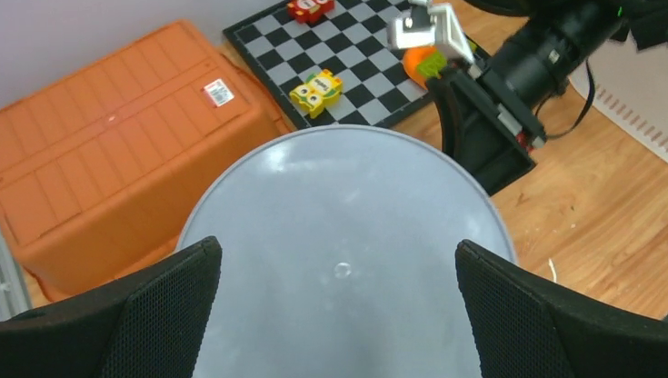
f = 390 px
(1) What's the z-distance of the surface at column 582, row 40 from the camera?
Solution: About 0.289 meters.
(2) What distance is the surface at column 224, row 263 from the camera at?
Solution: About 0.225 meters.
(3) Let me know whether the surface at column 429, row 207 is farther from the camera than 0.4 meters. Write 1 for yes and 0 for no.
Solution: 0
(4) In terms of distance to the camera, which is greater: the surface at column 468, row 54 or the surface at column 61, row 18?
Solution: The surface at column 61, row 18.
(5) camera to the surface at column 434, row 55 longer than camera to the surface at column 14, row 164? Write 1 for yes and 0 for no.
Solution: 1
